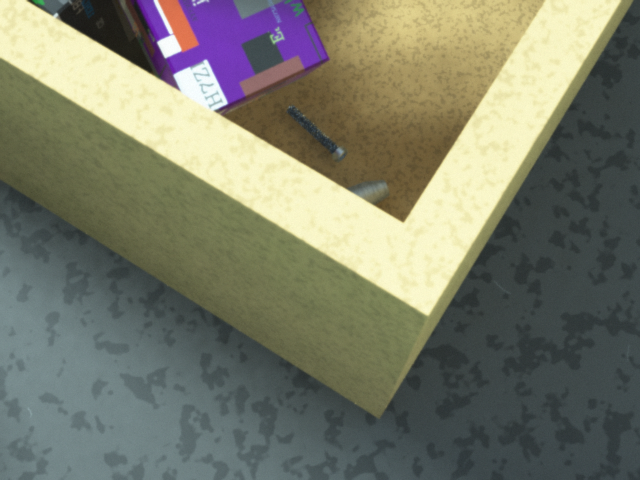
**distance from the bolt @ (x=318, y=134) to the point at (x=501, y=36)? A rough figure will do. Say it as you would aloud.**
Three inches.

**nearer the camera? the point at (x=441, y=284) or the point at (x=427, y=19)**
The point at (x=441, y=284).

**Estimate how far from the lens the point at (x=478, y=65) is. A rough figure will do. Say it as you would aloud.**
Fourteen inches.

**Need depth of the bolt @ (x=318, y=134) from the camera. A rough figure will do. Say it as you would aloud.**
Fourteen inches.

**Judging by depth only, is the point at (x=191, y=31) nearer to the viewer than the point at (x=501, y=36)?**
Yes.

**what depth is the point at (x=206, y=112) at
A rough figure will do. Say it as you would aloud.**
Seven inches.

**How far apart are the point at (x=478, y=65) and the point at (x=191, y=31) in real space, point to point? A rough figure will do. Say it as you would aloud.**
Six inches.

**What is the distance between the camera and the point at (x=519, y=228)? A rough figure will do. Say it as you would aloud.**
Fourteen inches.

